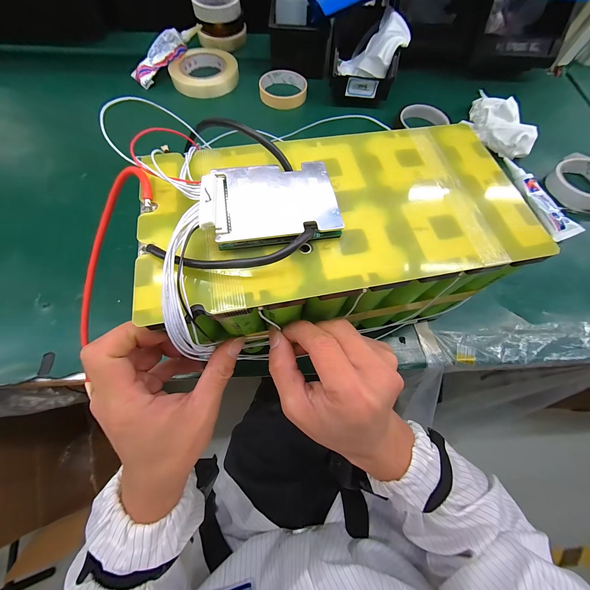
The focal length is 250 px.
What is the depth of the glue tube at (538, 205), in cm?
36.2
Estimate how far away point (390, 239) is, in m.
0.155
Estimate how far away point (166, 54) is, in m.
0.439
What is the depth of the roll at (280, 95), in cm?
46.0
